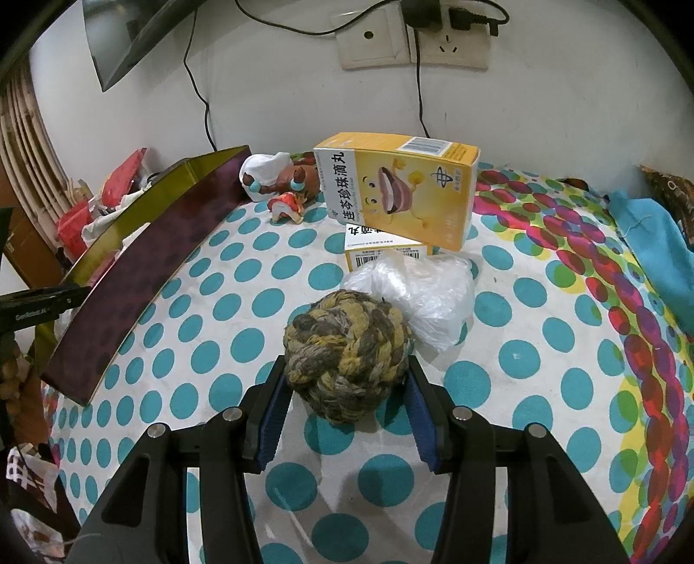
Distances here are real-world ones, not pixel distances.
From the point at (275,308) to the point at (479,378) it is 0.128 m.
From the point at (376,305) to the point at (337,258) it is 0.092 m.
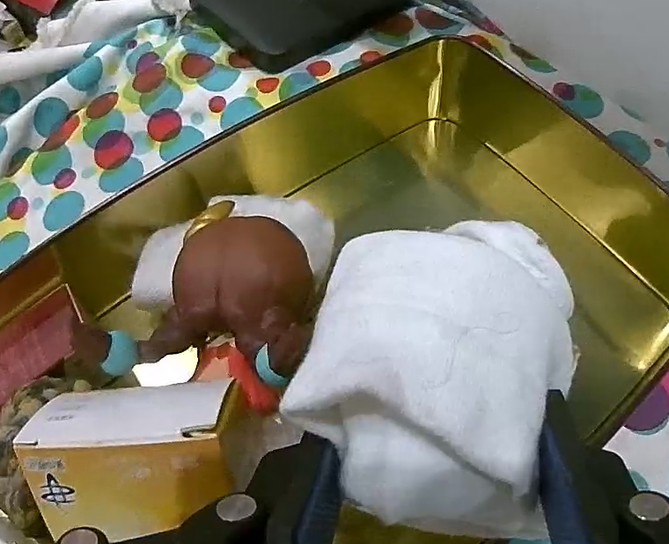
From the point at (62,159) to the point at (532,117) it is 0.230 m.
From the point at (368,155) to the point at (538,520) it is 0.174 m.
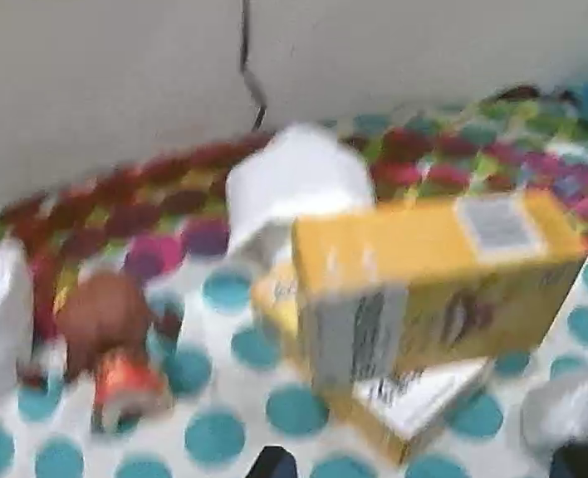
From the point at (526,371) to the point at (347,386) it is 0.086 m.
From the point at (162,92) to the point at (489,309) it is 0.229 m.
